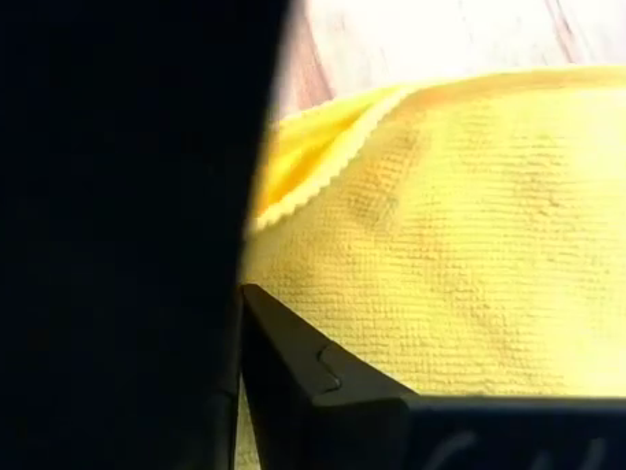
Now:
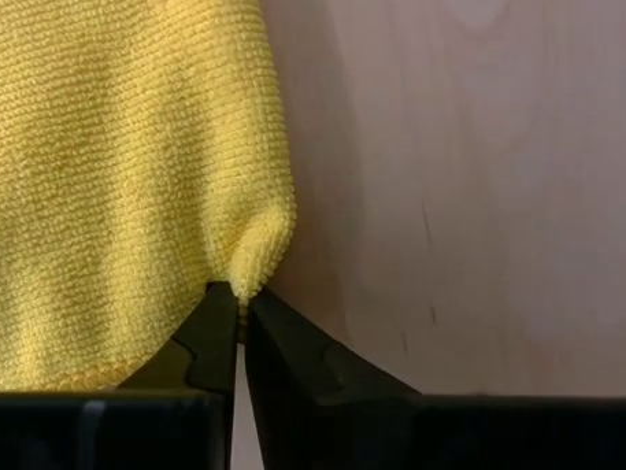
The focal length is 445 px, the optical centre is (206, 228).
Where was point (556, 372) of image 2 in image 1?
out of view
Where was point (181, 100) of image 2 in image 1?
out of view
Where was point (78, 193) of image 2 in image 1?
out of view
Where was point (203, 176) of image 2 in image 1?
out of view
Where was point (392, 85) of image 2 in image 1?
out of view
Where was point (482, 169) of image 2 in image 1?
out of view
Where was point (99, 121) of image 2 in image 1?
out of view
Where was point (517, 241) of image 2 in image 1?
out of view
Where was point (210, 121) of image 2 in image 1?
out of view
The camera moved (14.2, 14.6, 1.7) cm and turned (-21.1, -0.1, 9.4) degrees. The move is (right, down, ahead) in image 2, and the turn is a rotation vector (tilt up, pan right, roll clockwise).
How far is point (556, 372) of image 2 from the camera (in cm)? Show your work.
In image 1: out of view, so can't triangulate
Depth ≈ 11.5 cm
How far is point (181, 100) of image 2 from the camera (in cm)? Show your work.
In image 1: out of view, so can't triangulate
Depth ≈ 10.2 cm
